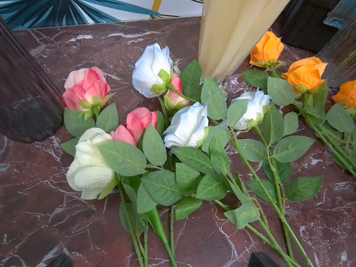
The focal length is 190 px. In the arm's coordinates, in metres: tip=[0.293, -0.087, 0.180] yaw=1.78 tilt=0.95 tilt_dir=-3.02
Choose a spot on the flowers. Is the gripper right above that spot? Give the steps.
Flowers: at (187, 128)
Going straight down, the gripper lands at: (144, 258)
Offset right in the picture ~ 0.049 m
Offset up in the picture ~ 0.147 m
Picture right, in the arm's axes = (cos(yaw), sin(yaw)) = (cos(1.78), sin(1.78)) = (-0.208, 0.978)
Picture up, in the arm's axes = (-sin(yaw), cos(yaw)) = (-0.978, -0.208)
Move = offset right * picture right + offset up * picture up = 0.049 * (-0.208, 0.978) + 0.147 * (-0.978, -0.208) = (-0.154, 0.017) m
New position = tip + move = (0.293, -0.087) + (-0.154, 0.017) = (0.139, -0.070) m
Distance to move = sqrt((-0.154)**2 + 0.017**2) = 0.155 m
Lined up (within 0.02 m)? 0.155 >= 0.02, so no
